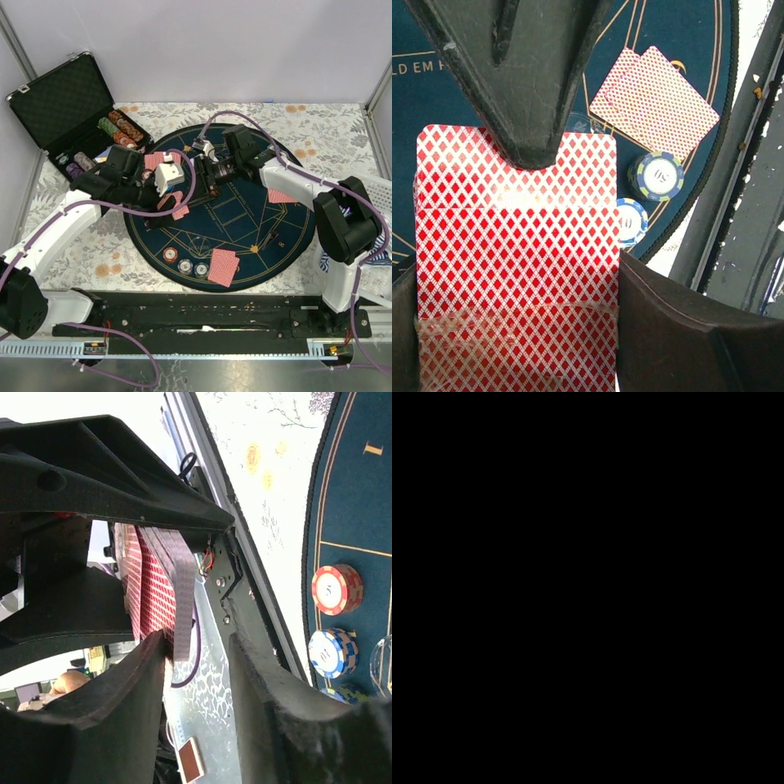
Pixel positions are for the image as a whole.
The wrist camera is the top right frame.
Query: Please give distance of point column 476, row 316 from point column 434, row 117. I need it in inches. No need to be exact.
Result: 8 inches.
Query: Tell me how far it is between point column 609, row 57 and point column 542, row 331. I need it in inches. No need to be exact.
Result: 10 inches.
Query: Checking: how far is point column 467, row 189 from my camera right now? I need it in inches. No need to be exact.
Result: 4 inches.
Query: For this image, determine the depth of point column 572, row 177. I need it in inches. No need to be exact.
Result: 4 inches.
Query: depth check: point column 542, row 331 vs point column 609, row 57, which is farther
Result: Point column 609, row 57.
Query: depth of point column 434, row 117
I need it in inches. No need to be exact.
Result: 10 inches.
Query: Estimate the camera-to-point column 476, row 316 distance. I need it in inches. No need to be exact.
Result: 4 inches.
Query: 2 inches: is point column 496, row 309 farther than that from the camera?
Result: Yes.
